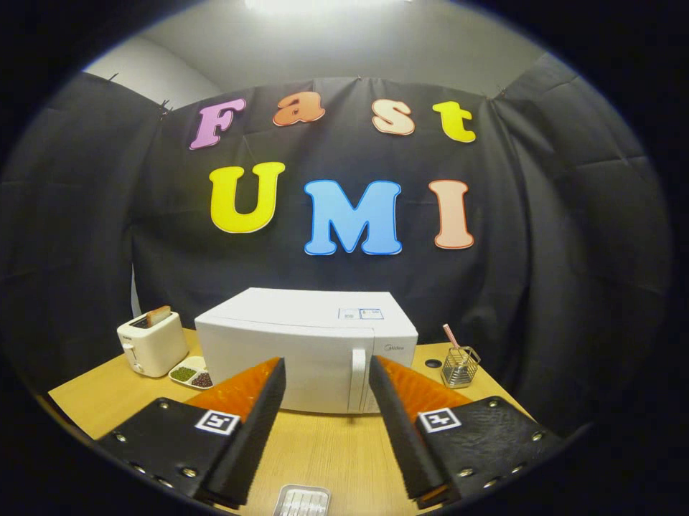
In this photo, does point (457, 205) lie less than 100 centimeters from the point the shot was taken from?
Yes.
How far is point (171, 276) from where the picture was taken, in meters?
Roughly 0.815 meters.
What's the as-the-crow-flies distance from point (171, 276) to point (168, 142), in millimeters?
About 818 millimeters.
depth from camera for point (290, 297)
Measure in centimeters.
Estimated at 53.4 centimeters.
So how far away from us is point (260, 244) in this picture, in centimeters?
The depth is 83.3 centimeters.
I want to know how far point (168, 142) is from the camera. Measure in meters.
That's 0.821 meters.
